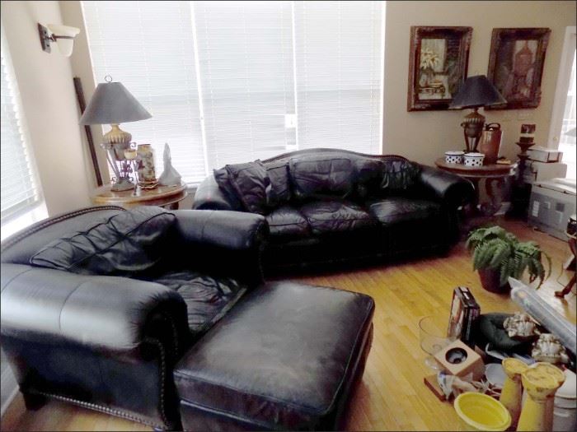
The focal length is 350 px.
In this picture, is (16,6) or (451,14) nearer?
(16,6)

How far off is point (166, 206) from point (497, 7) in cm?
215

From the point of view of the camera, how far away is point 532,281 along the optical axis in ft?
3.50

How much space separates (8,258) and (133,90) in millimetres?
1983

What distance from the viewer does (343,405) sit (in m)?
0.83

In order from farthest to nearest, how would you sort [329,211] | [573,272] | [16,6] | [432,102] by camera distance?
[432,102], [329,211], [573,272], [16,6]

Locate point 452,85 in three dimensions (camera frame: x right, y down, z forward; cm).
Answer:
(122, -97, 260)

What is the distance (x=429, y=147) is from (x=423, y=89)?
440 mm

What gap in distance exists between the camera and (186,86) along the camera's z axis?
2350mm

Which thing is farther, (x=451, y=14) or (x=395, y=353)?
(x=451, y=14)

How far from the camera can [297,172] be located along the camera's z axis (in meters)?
2.44

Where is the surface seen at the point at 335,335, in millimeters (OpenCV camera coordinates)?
(139, 351, 1028)

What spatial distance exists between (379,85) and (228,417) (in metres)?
2.47

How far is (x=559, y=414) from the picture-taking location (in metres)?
0.56

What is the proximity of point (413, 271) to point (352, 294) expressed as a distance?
3.35ft

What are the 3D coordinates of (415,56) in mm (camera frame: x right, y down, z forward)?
(916, -1150, 2516)

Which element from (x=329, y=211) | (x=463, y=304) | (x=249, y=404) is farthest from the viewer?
(x=329, y=211)

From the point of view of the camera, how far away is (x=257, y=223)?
1.46 m

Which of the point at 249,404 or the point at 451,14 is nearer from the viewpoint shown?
the point at 249,404

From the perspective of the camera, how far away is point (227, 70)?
2.39 metres

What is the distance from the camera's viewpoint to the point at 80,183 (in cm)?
101

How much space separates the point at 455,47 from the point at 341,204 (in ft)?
4.68

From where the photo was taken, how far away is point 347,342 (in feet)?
3.34
